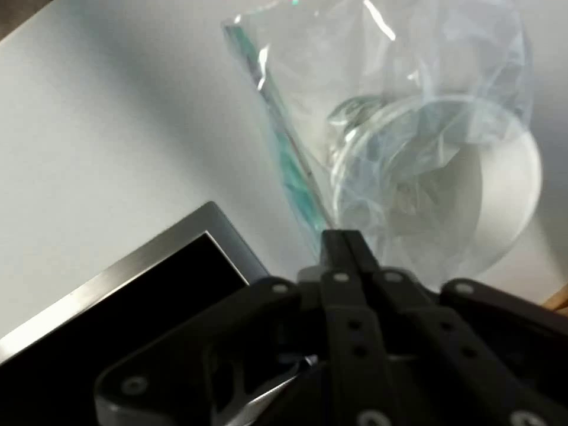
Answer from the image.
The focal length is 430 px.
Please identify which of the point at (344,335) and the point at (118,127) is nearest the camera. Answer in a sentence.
Of the point at (118,127) and the point at (344,335), the one nearer the lens is the point at (344,335).
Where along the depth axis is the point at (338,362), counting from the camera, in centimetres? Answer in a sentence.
The point at (338,362) is at a depth of 8.5 cm.
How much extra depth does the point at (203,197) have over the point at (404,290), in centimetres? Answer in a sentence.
The front-to-back separation from the point at (404,290) back to the point at (203,197) is 17.8 cm.
